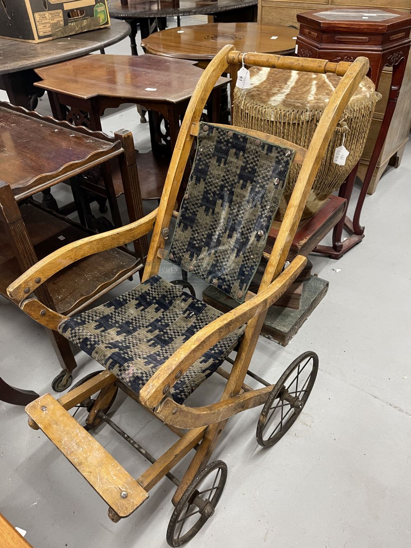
object width the wooden occasional table at pixel column 129, row 87: 2.2 feet.
estimated width of the tapered drum at pixel column 301, row 119: 1.3 feet.
range the curved wooden side rail at pixel column 182, row 156 to the metal axle rod at pixel column 152, row 460: 2.6 feet.
